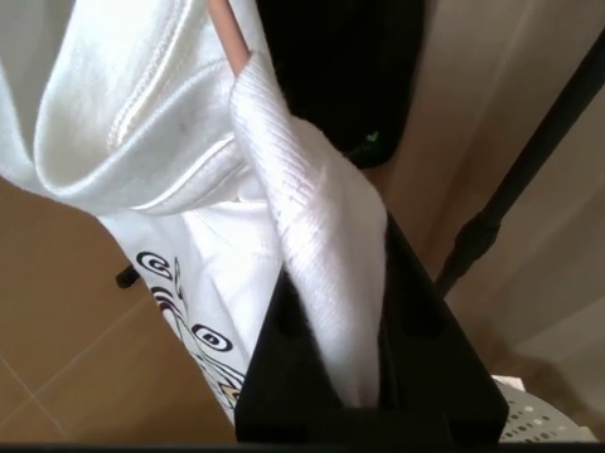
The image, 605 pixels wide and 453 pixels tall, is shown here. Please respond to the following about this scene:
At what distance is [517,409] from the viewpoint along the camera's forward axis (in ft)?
2.94

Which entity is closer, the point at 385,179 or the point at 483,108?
the point at 483,108

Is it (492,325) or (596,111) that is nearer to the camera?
(596,111)

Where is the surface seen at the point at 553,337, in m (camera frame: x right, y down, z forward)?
(0.580, 0.257, 0.901)

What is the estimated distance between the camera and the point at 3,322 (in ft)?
3.74

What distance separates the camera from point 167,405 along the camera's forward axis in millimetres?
1045

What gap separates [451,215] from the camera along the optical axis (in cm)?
81.9

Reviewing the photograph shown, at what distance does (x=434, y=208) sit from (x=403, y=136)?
187mm

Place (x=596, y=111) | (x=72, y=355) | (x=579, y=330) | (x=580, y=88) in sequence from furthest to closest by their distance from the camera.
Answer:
(x=72, y=355), (x=579, y=330), (x=596, y=111), (x=580, y=88)

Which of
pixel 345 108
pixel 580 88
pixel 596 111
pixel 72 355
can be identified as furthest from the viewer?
pixel 72 355

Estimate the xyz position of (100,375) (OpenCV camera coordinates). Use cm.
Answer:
(-53.6, 39.7, 107.7)

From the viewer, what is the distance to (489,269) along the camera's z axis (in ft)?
2.81

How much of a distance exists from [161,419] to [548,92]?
1080 mm

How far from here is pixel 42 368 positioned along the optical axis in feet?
3.53

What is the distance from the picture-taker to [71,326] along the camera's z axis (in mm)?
1150

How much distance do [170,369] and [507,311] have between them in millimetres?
878

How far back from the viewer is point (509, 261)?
79.3 centimetres

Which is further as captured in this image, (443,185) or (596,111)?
(443,185)

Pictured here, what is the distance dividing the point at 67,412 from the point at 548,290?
1.16m

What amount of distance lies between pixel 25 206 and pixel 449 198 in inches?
53.69

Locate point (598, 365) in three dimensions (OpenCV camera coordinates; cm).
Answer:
(66.9, 31.5, 87.8)

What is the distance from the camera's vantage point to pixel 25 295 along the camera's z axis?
119.6 cm

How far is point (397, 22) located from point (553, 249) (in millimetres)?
489
